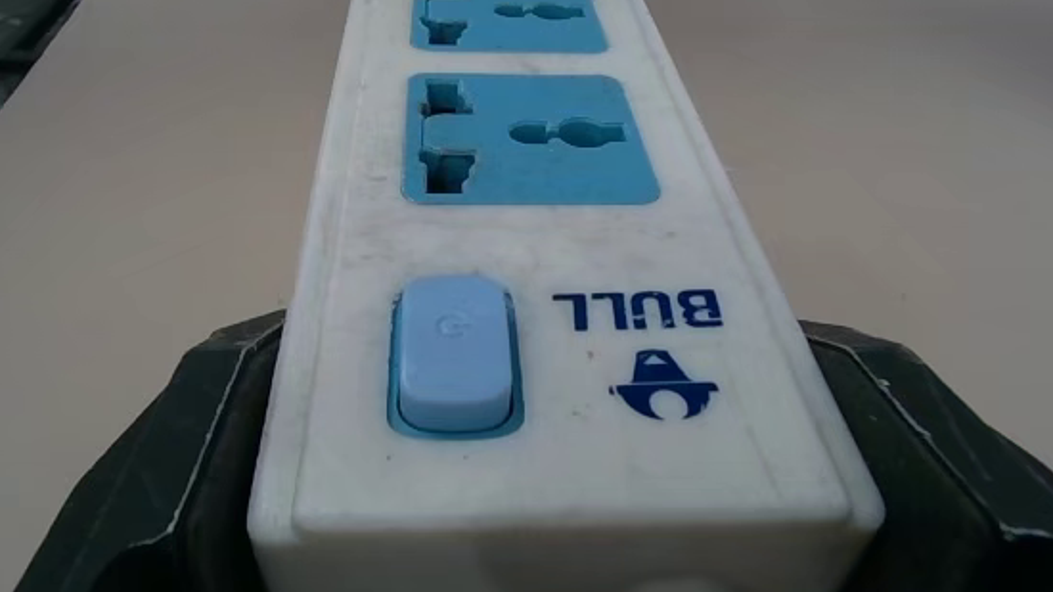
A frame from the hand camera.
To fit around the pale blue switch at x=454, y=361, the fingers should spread 1.1 cm.
